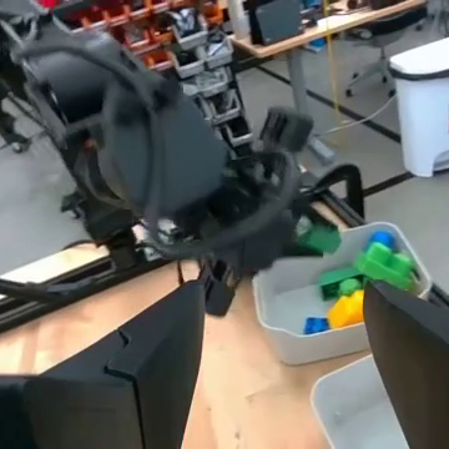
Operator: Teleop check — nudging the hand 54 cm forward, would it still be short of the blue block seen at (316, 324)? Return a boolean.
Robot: False
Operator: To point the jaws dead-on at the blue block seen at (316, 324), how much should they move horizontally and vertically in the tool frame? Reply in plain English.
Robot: You'd go 7.6 cm right and 23.0 cm down.
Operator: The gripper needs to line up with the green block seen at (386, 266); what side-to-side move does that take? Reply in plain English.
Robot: 15.8 cm right, more or less.
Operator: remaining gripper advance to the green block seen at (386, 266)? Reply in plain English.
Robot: It's 34.0 cm.
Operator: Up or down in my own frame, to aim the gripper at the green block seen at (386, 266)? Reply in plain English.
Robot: It's down in the gripper's frame.
